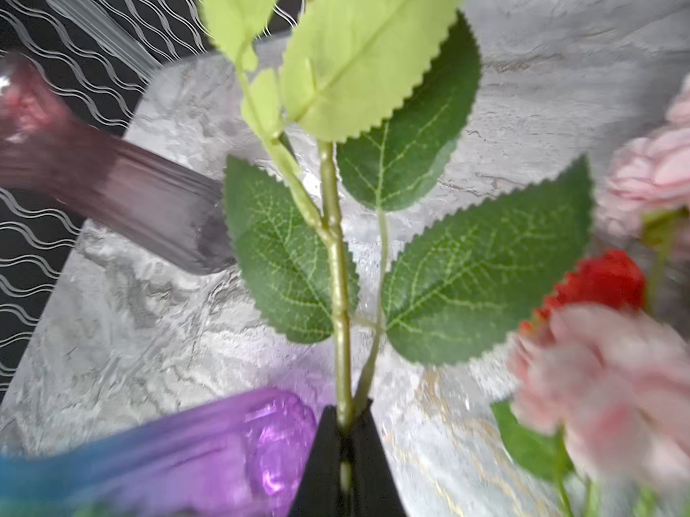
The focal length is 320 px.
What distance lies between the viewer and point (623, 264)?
0.165m

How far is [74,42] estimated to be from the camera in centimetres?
57.3

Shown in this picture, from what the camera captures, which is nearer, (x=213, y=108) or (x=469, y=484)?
(x=469, y=484)

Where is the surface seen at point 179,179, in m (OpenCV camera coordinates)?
(-0.157, -0.070, 0.299)

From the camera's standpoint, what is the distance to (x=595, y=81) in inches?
9.62

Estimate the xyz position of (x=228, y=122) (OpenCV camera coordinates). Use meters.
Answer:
(-0.167, -0.184, 0.450)

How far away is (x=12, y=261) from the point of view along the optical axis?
54.2cm

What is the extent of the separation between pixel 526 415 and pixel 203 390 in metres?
0.299

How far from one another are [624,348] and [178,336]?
0.394 m

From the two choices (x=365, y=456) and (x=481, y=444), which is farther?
(x=481, y=444)

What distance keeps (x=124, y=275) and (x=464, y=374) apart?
463 mm

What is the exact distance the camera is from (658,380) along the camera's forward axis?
0.123 m

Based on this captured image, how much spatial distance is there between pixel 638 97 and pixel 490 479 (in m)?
0.275

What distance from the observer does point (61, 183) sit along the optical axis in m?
0.240

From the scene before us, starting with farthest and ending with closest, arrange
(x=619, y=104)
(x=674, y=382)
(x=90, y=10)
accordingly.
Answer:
1. (x=90, y=10)
2. (x=619, y=104)
3. (x=674, y=382)

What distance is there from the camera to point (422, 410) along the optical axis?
234 millimetres

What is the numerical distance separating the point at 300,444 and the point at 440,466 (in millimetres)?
108

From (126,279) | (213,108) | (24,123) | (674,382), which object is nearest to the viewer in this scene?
(674,382)

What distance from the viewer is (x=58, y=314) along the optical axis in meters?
0.506

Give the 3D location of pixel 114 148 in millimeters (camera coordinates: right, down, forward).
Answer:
(-188, -84, 255)

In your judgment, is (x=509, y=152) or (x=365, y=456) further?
(x=509, y=152)

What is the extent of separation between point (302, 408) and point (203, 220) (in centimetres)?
19.2

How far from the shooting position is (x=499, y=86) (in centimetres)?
28.1
